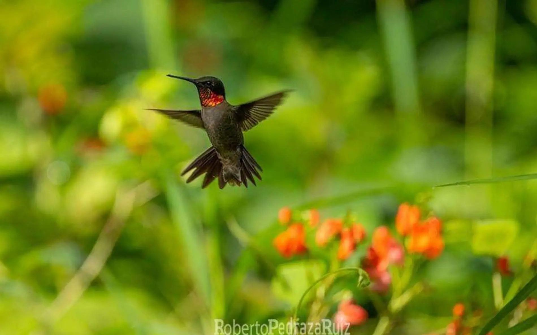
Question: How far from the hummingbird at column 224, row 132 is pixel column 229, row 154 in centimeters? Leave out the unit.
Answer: 1.4

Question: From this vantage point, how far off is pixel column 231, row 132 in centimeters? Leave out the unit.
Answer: 85.9

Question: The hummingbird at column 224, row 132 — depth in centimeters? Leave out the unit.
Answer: 85.4

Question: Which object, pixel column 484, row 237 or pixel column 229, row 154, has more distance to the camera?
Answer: pixel column 484, row 237

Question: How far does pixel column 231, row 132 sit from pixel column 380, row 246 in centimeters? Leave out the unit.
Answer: 25.3

